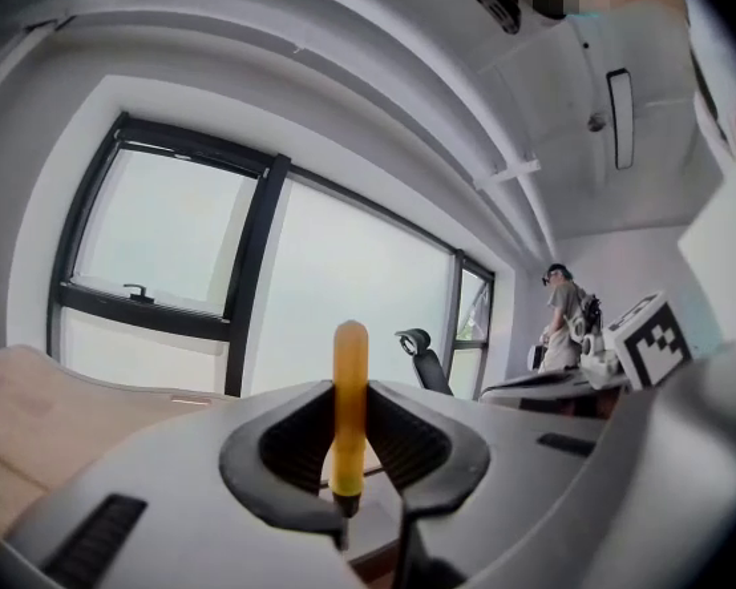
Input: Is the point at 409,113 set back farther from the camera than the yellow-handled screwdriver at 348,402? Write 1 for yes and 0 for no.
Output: 1
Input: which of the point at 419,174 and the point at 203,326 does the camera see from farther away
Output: the point at 419,174
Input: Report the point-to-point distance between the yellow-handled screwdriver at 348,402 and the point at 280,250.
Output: 1007 millimetres
